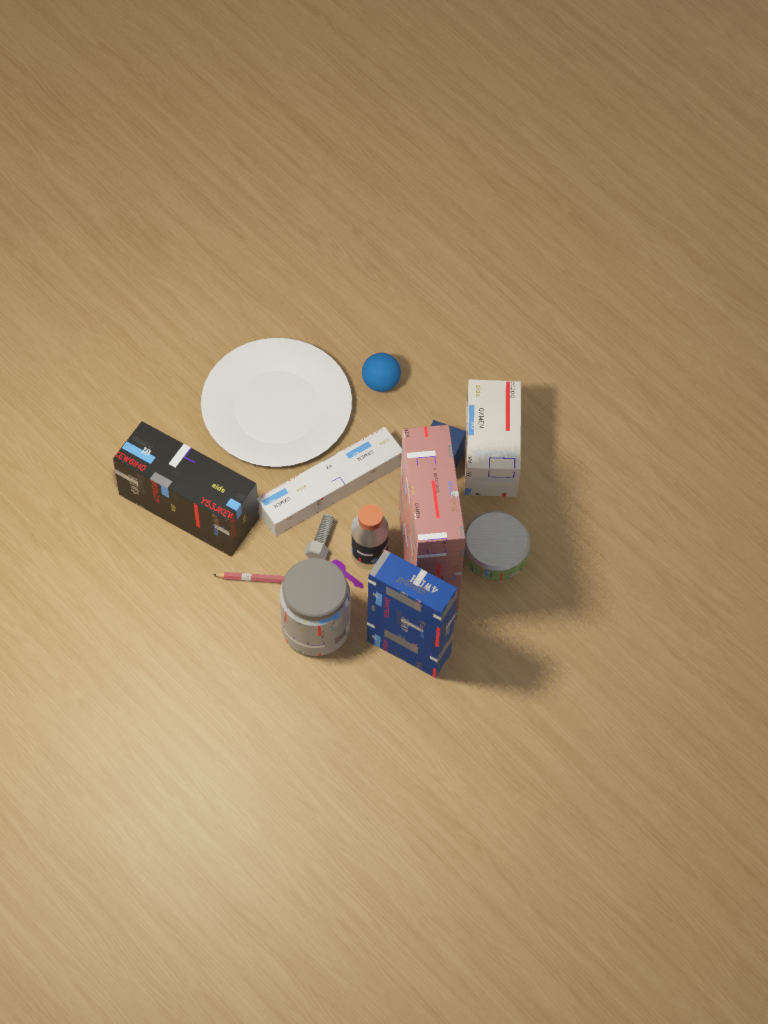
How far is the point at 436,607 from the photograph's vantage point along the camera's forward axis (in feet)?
8.43

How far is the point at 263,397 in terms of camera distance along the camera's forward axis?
291.4 centimetres

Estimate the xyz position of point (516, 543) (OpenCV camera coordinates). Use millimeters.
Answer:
(166, 40, 2781)

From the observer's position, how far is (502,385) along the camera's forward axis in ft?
9.35

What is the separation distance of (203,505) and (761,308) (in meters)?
0.83

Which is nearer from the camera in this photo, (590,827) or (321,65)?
(590,827)

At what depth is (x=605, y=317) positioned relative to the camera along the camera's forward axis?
9.804 ft

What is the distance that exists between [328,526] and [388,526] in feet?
0.32

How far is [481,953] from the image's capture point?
2.56 m

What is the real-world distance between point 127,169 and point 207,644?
744mm

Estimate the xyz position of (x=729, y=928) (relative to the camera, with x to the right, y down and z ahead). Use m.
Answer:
(0.403, 0.486, 2.582)

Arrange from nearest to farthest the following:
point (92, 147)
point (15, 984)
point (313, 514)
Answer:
point (15, 984) < point (313, 514) < point (92, 147)

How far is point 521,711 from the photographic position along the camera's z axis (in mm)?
2709

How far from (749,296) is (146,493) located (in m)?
0.87

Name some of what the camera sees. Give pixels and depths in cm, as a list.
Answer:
- can (496,545): 277.9 cm
- box (493,438): 281.1 cm

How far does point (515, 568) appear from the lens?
2.78 m

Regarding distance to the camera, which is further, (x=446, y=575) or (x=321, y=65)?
(x=321, y=65)

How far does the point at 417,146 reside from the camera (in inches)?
122.89
